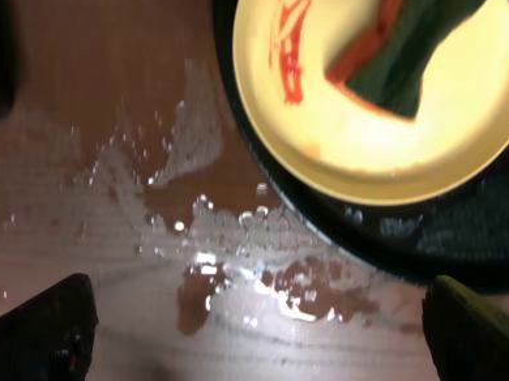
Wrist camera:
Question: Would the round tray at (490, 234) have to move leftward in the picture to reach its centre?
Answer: Yes

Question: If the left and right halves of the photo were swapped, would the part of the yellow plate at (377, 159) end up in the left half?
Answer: Yes

